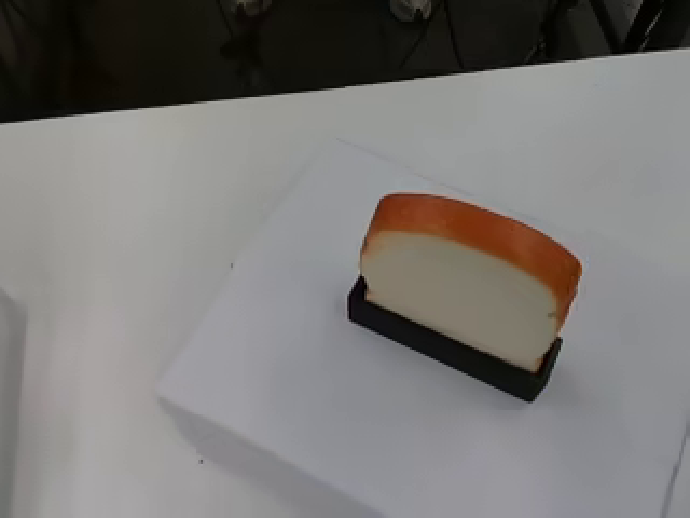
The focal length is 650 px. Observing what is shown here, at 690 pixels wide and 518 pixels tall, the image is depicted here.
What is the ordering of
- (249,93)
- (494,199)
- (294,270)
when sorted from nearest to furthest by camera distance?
1. (294,270)
2. (494,199)
3. (249,93)

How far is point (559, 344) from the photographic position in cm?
36.8

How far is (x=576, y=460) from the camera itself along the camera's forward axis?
1.177 feet

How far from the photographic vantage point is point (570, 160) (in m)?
0.590

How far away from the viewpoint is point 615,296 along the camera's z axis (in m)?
0.412

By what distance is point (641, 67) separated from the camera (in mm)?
643

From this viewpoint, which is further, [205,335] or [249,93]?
[249,93]

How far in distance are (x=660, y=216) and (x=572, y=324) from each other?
21.9 cm

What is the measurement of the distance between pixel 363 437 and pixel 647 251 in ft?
1.035

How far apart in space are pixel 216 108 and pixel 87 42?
1295mm

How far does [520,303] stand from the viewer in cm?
31.1

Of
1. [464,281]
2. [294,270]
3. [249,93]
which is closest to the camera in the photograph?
[464,281]

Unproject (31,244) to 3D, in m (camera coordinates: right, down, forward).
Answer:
(-0.266, -0.012, 0.553)

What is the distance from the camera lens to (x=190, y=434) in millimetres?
436

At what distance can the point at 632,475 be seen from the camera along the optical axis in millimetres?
355

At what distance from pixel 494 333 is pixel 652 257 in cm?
26.5

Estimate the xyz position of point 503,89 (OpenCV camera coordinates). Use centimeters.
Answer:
(14.9, -16.3, 63.1)

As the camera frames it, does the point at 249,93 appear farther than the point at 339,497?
Yes

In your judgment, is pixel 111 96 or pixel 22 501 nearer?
pixel 22 501

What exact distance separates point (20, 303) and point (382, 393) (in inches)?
12.65

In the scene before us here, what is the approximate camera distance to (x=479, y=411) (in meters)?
0.373

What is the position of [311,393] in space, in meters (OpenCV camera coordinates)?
(-0.021, 0.078, 0.379)

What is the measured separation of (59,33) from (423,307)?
1701mm
